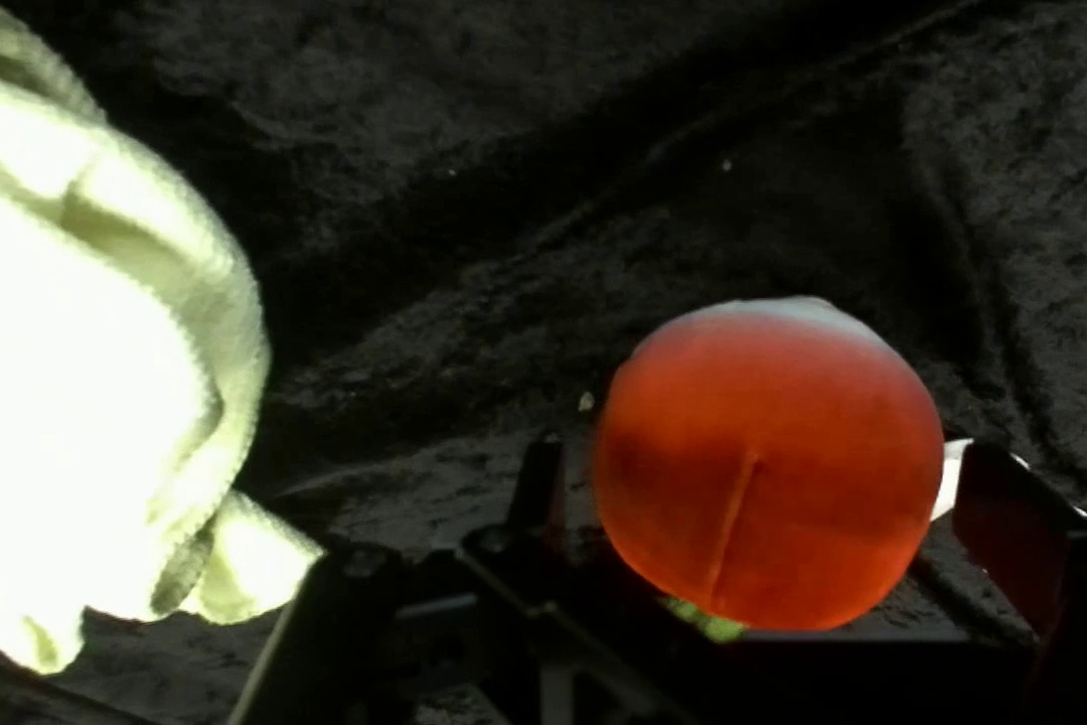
**Question:** I'm wondering whether the red vegetable is less wide than 10 cm.
**Answer:** Yep.

**Question:** At what distance from the camera does the red vegetable appear?
**Answer:** 14.2 cm.

**Question:** Say how far the red vegetable seen at column 766, row 466 is from the yellow cloth seen at column 122, row 343.
**Answer:** 12.3 cm.

